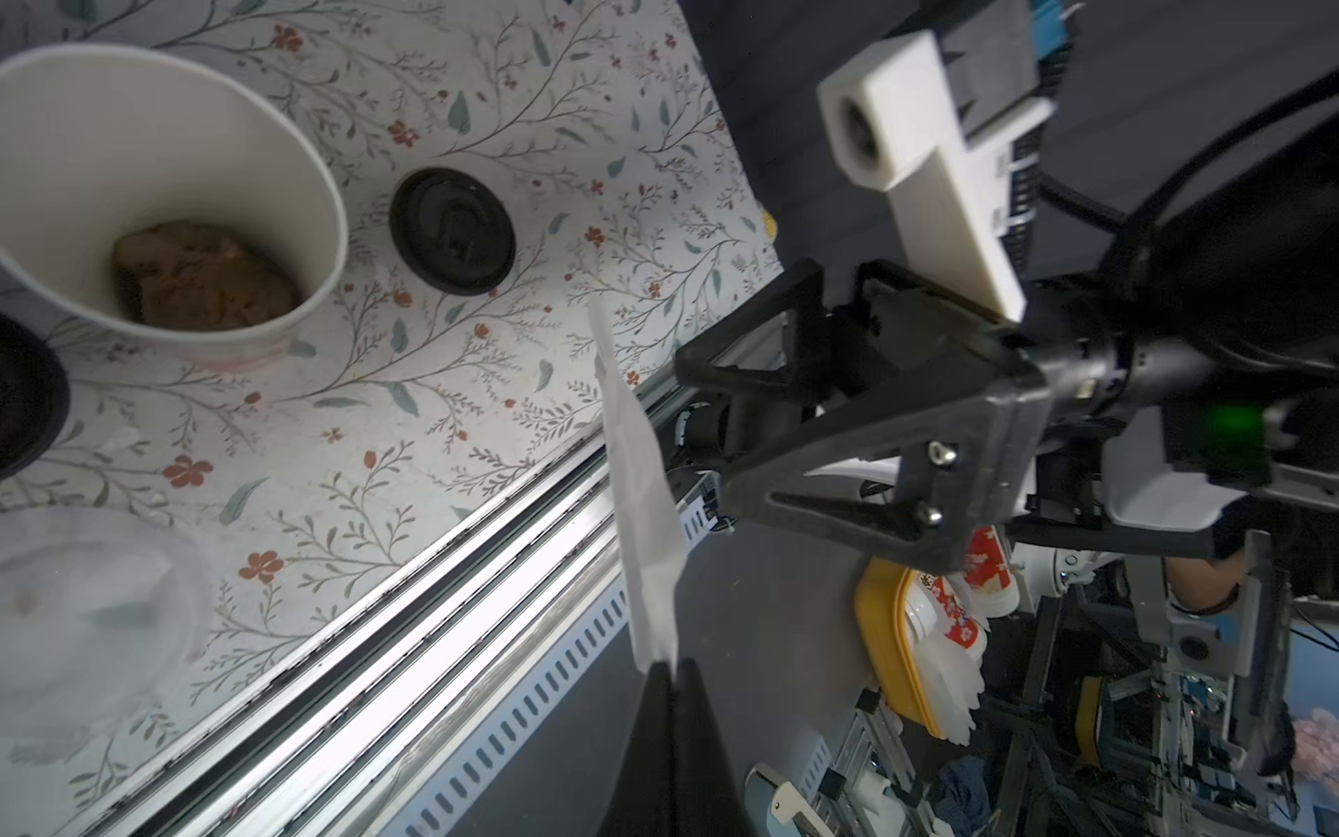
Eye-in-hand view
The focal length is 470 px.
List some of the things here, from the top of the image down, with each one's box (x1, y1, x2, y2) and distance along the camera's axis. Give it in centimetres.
1. black plastic lid: [389, 168, 515, 295], 34.4 cm
2. brown clay lump: [112, 220, 301, 331], 21.0 cm

